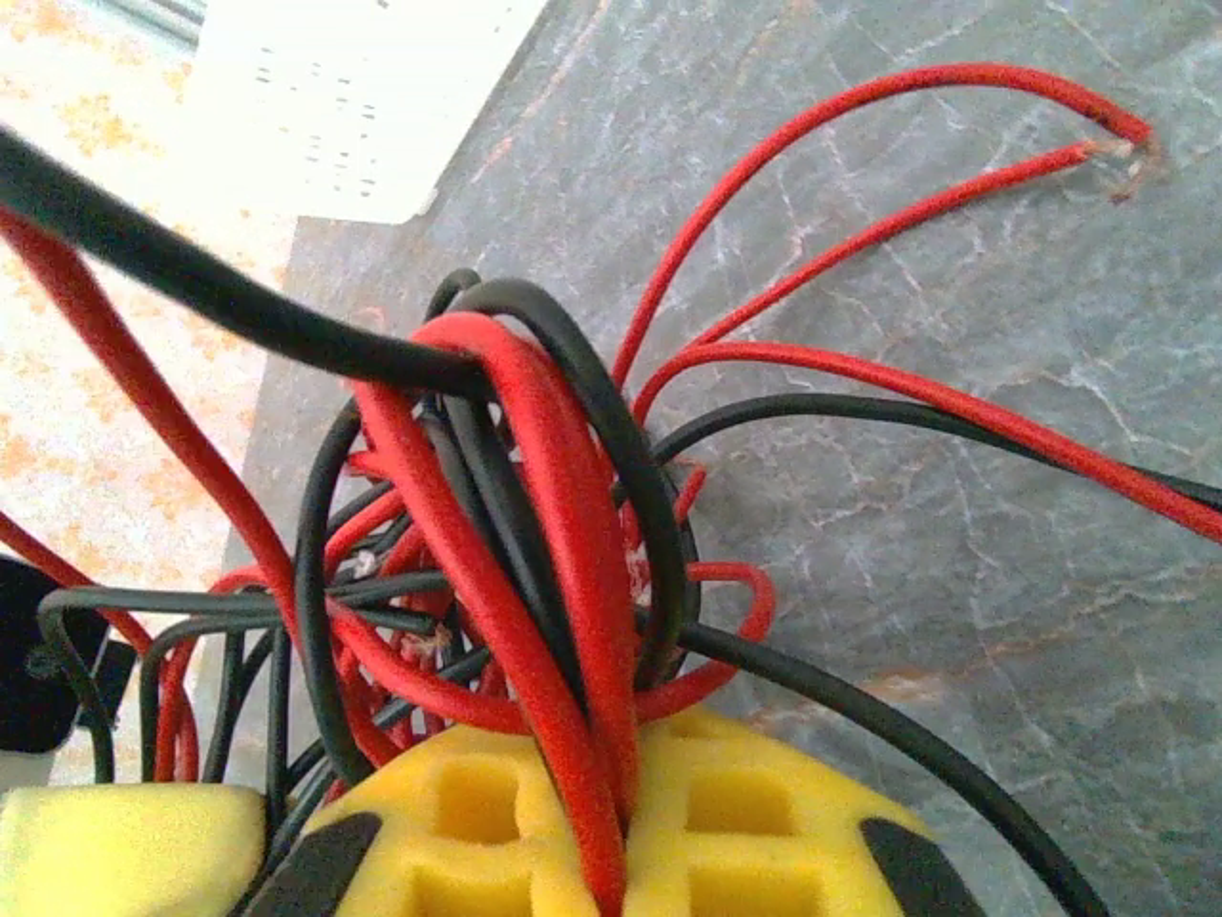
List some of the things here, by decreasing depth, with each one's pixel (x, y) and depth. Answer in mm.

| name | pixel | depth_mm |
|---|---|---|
| white perforated board | [342, 109] | 295 |
| black plastic part | [115, 667] | 192 |
| black plastic part | [39, 709] | 174 |

